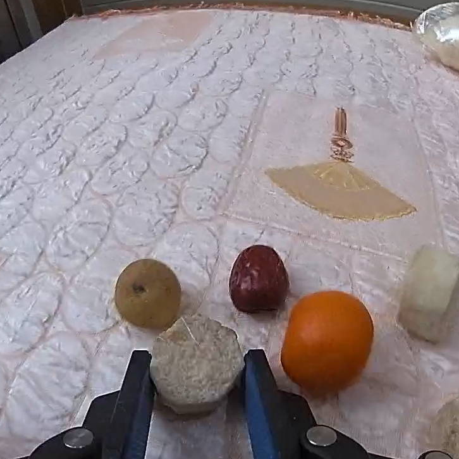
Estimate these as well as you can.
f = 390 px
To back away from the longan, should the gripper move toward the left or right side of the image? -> Right
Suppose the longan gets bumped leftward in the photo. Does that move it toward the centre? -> No
